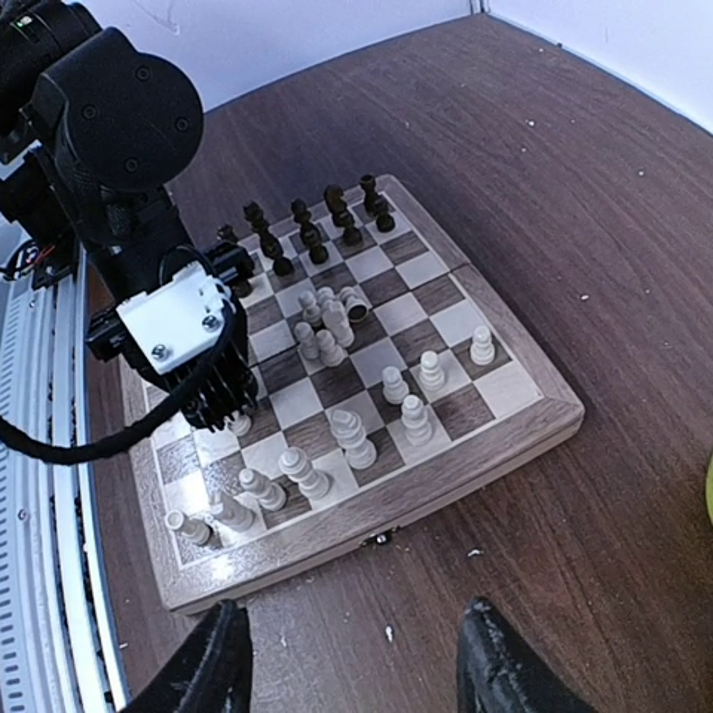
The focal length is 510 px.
[request] Is the fingertip distance to the white pawn @ x=346, y=424 shorter than 4 inches? Reply YES or NO.
[reply] NO
[request] Distance, please: fingertips to the board @ x=499, y=415. In inches, please.
[reply] 8.7 inches
